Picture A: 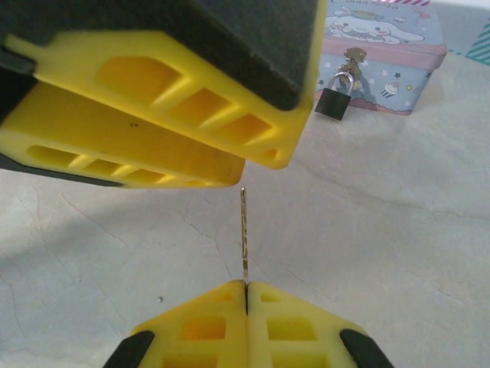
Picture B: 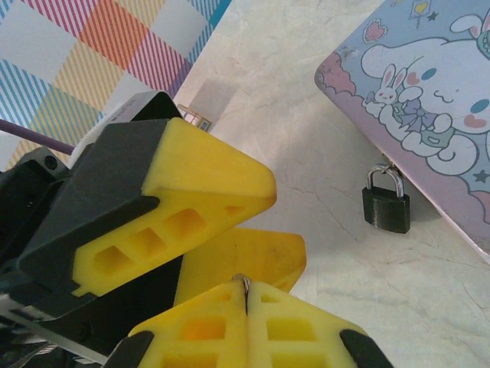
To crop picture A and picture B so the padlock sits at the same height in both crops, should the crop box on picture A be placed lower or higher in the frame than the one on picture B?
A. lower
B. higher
B
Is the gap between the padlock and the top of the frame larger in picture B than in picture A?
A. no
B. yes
B
